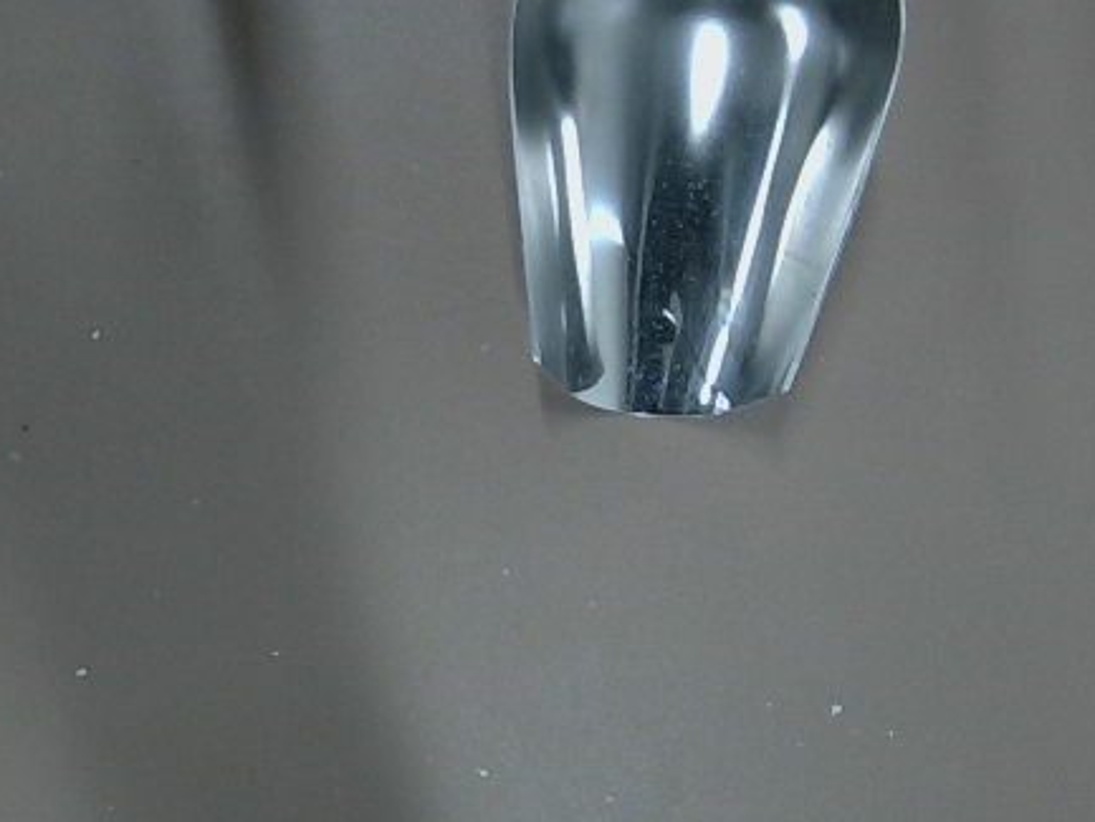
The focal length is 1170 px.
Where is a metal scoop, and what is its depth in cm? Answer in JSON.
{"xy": [706, 147], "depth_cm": 30.2}
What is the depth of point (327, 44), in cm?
32.6
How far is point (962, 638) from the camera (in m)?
0.338
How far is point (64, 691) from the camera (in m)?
0.336
